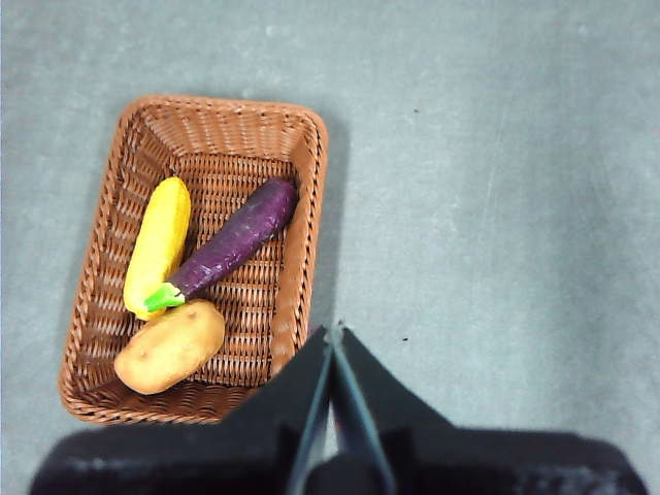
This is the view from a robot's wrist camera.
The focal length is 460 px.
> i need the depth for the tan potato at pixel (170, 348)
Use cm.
About 36.8 cm
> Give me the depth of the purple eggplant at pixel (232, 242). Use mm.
About 402 mm
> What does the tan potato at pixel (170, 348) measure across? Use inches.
About 2.2 in
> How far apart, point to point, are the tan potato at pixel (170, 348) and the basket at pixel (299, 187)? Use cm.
About 18.4 cm
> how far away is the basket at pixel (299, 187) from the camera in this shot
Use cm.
About 44.5 cm
